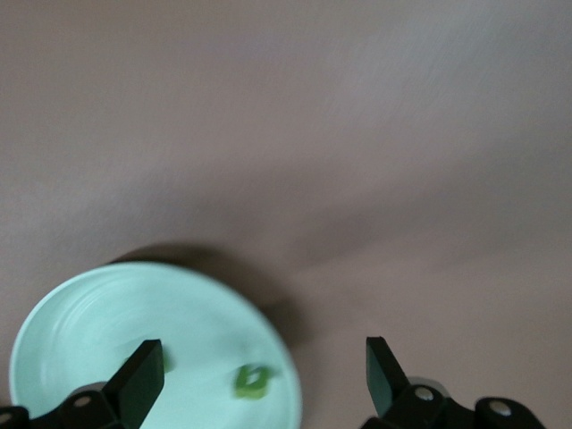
How much space is there between your fingertips and the green letter at (253,382)?
[1] 0.292 m [2] 0.148 m
Answer:
[2]
How much space is there between your fingertips and the plate at (107,322)?
[1] 0.574 m [2] 0.995 m [3] 0.331 m [4] 0.191 m
Answer:
[4]
